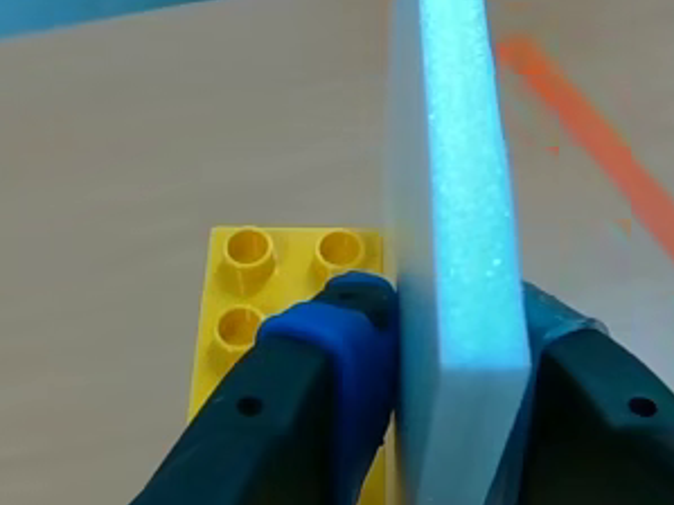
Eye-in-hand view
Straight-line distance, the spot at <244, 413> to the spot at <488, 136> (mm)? approximately 38 millimetres
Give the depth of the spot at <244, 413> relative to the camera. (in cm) approximately 9.4 centimetres
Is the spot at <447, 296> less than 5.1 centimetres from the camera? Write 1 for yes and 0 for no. 0
